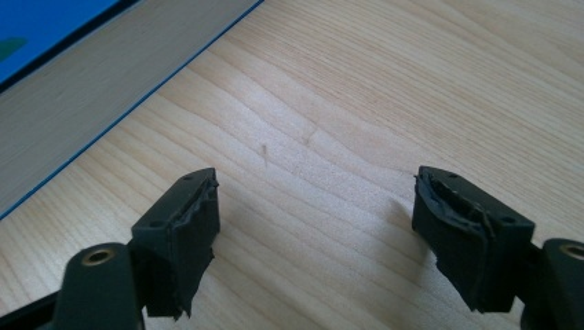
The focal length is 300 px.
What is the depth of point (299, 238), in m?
0.103
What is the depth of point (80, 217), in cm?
10.5
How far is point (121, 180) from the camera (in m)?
0.112
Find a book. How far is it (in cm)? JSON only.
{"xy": [68, 102], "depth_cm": 10.3}
